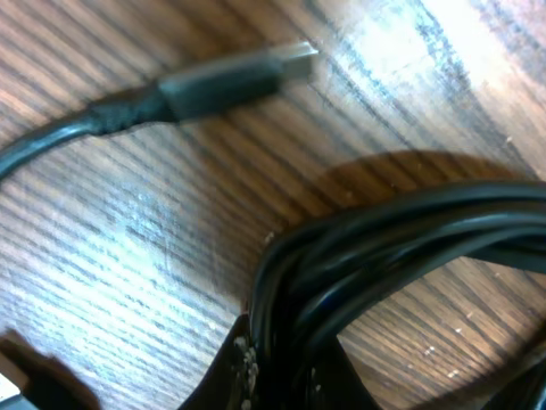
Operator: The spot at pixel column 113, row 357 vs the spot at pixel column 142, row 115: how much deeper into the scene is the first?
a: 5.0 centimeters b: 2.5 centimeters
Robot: b
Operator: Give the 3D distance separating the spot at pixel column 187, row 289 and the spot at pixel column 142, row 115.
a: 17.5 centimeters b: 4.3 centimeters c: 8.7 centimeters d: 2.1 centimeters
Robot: b
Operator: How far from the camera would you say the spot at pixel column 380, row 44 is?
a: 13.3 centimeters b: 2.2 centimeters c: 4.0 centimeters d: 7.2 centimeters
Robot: d
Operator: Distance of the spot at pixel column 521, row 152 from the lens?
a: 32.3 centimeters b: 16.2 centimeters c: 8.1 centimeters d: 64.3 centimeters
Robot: c
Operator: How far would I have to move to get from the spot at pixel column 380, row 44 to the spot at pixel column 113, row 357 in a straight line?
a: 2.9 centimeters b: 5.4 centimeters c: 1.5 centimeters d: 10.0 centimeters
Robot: d
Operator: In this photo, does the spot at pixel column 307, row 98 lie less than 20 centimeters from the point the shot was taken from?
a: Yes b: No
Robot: a
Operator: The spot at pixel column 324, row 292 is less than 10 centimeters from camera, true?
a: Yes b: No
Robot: a
